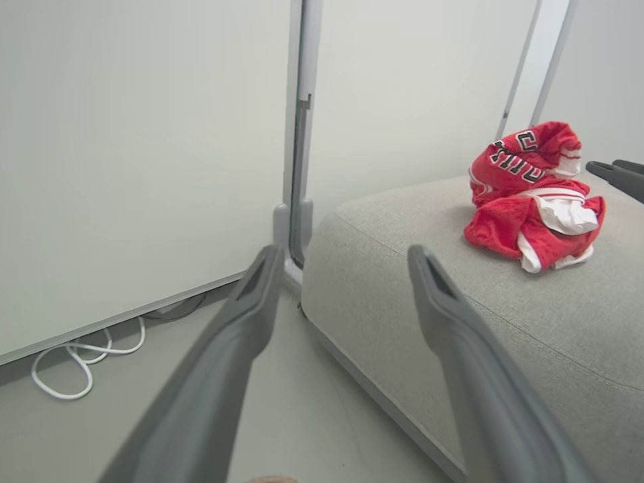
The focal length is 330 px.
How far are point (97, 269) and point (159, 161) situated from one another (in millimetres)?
231

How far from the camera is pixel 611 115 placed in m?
1.104

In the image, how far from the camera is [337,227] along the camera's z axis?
57.7cm

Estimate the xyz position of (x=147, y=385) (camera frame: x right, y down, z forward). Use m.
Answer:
(-0.330, 0.274, 0.658)

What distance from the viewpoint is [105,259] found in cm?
64.2

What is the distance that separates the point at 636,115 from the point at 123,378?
1.736m

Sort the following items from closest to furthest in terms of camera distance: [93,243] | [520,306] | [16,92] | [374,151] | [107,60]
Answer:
[520,306]
[16,92]
[107,60]
[93,243]
[374,151]

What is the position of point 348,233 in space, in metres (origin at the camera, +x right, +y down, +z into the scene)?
(0.046, -0.013, 0.551)

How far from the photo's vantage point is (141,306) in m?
0.729

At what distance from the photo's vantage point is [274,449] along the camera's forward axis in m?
0.557

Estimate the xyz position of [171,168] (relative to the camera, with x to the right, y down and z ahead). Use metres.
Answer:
(-0.282, -0.138, 0.645)

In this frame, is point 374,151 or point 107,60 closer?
point 107,60

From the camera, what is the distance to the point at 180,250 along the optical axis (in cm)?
73.3

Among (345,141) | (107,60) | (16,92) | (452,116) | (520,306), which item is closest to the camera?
(520,306)

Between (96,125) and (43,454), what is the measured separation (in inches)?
20.60

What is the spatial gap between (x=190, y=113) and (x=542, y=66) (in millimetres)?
1428

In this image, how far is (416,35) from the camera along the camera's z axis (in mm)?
870

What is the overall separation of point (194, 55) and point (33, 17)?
0.712 ft

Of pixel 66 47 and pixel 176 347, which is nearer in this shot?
pixel 66 47

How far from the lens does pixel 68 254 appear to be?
1.963 ft

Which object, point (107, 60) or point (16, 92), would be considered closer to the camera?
point (16, 92)

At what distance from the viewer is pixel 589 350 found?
30.7 centimetres

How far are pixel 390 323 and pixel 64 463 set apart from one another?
0.544 meters
